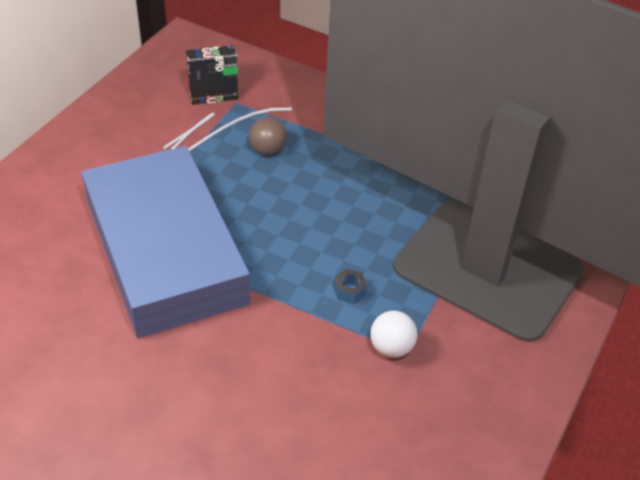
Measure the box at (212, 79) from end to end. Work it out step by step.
Actual span ≈ 8.7 cm
Edges: (210, 48), (215, 101)
Span in pixels = √((215 - 210)² + (101 - 48)²) = 53 px
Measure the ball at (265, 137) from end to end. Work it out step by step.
Actual span ≈ 5.4 cm
Edges: (254, 149), (280, 123)
Span in pixels = √((280 - 254)² + (149 - 123)²) = 37 px
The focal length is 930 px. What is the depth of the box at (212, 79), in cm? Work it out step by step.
Depth = focal length · actual span / span in pixels = 930 · 8.7 / 53 = 152.7 cm
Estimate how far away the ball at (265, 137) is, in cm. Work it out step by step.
Depth = focal length · actual span / span in pixels = 930 · 5.4 / 37 = 135.7 cm
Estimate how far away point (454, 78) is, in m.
1.087
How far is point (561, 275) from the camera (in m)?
1.240
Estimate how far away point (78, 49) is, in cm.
159.1
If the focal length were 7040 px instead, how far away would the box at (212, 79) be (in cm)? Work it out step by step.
Depth = focal length · actual span / span in pixels = 7040 · 8.7 / 53 = 1155.6 cm
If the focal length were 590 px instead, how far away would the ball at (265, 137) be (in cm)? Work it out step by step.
Depth = focal length · actual span / span in pixels = 590 · 5.4 / 37 = 86.1 cm
